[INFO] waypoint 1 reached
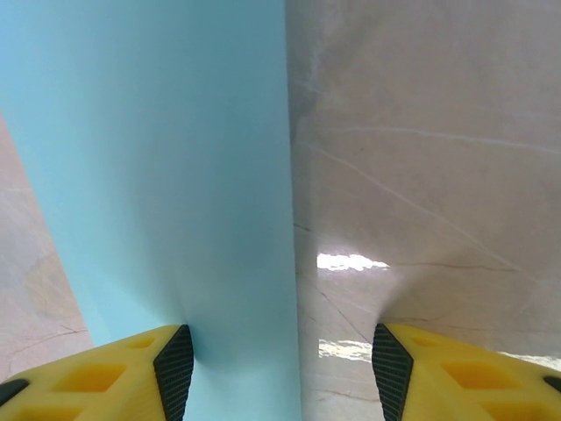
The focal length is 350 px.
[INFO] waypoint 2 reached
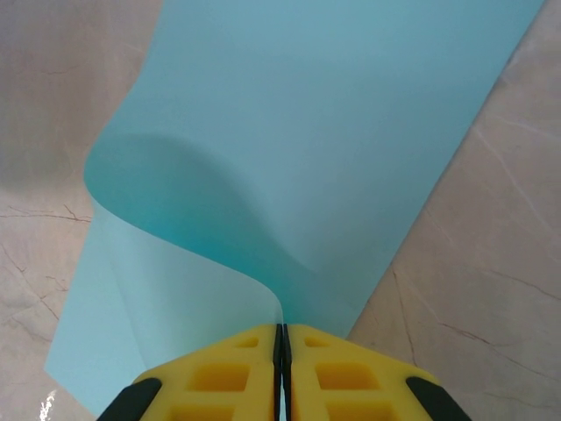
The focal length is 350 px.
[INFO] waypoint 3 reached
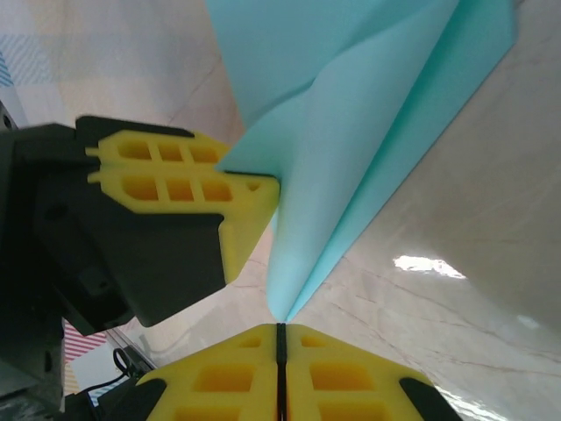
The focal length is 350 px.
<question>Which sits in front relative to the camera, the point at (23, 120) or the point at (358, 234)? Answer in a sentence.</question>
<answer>The point at (358, 234) is closest.</answer>
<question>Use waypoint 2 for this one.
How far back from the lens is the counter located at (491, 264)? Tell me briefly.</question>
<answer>Roughly 8.1 cm from the viewpoint.</answer>
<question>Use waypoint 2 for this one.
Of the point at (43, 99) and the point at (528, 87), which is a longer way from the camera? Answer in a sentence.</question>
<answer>That's the point at (43, 99).</answer>
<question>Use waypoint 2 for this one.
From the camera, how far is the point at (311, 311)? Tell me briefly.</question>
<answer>Maybe 9.8 cm.</answer>
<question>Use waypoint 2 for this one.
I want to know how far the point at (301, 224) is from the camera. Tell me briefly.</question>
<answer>Roughly 9.7 cm.</answer>
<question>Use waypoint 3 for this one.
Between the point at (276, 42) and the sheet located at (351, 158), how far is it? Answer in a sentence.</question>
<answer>My estimate is 5.1 cm.</answer>
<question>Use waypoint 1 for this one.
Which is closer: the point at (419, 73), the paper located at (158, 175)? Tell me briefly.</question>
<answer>Going with the point at (419, 73).</answer>
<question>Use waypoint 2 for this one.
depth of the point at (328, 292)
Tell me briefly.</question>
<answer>Around 9.6 cm.</answer>
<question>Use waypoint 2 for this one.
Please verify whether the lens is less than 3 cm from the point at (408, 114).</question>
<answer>No</answer>
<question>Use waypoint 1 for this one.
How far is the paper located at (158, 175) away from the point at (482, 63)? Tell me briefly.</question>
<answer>Roughly 7.5 cm in a straight line.</answer>
